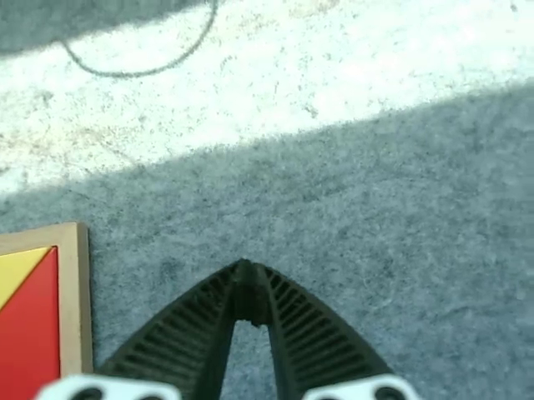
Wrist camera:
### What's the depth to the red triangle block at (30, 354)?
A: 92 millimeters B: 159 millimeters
B

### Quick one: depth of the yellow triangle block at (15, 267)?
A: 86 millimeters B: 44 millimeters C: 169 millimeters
C

